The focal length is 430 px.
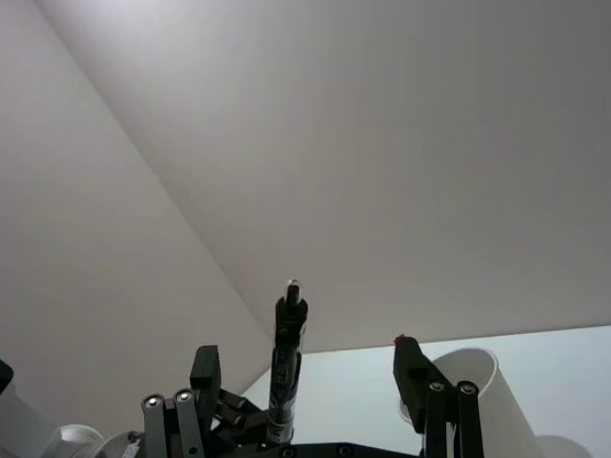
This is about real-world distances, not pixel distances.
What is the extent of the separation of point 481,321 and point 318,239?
0.877ft

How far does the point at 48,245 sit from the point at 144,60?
0.351m

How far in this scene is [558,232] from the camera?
0.439 meters

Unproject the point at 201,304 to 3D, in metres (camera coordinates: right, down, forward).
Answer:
(-0.215, 0.157, 0.893)

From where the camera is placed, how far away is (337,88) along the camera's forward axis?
51.7cm

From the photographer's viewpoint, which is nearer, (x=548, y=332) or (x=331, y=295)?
(x=548, y=332)

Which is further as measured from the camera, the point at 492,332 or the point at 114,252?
the point at 114,252

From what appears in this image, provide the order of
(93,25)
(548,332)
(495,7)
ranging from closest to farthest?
1. (495,7)
2. (548,332)
3. (93,25)

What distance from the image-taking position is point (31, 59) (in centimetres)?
76.1

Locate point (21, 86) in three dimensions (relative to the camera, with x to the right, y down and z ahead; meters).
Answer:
(-0.498, -0.251, 0.744)

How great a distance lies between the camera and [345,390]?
0.687 meters

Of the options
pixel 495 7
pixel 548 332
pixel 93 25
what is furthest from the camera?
pixel 93 25

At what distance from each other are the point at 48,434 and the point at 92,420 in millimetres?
468

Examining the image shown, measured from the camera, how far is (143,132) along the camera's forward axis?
0.833m

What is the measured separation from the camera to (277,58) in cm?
54.7

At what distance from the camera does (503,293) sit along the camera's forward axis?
52.6cm

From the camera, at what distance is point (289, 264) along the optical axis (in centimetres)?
78.0

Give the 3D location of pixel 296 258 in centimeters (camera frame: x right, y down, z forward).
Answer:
(-1.7, 5.2, 76.0)

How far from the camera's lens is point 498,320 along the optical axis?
0.555 m

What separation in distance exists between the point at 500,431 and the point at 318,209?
1.308 feet

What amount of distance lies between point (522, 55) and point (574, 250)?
0.204 metres

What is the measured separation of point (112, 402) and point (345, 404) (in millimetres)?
408

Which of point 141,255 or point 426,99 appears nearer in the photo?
point 426,99
